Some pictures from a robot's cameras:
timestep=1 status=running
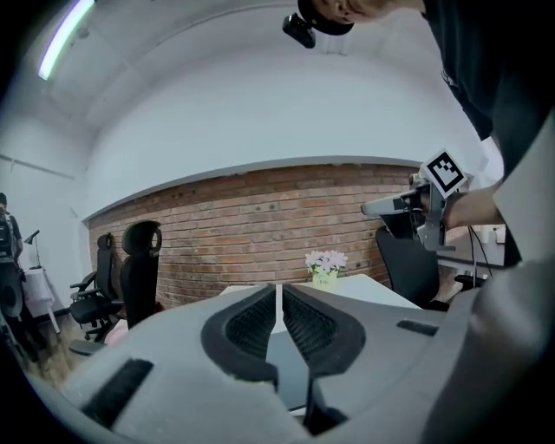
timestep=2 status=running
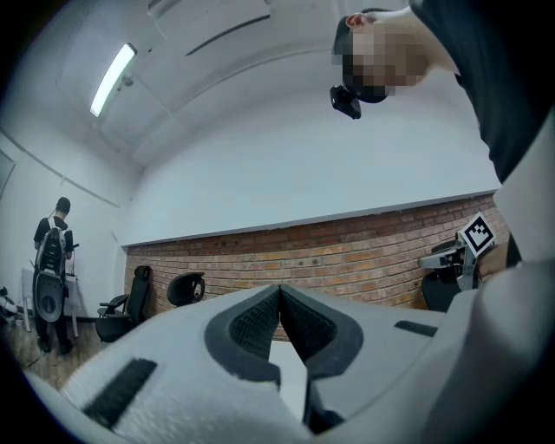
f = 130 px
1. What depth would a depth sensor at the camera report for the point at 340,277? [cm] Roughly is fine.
Its depth is about 66 cm.
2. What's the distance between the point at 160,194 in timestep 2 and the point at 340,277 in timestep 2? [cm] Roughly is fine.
Around 182 cm, point to point.
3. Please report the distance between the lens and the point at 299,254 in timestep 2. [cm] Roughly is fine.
Depth: 75 cm.
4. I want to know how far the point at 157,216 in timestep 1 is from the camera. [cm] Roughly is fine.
Roughly 83 cm from the viewpoint.
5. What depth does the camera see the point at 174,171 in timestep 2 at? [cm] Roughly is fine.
It's 120 cm away.
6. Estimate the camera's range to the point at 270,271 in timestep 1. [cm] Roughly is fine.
I'd estimate 77 cm.
